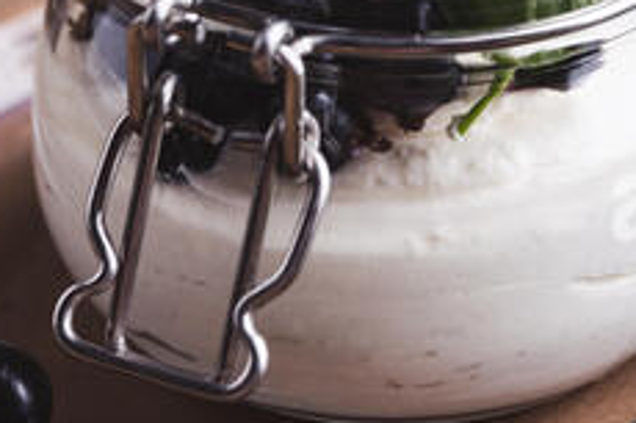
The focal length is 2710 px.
What's the depth of the metal clasp in this frame (meters)? Roughly is fine.
0.29
What is the longest measurement of the metal clasp (meters)? Roughly is fine.
0.04
What gripper opening do I need for the metal clasp (meters)? Roughly is fine.
0.02
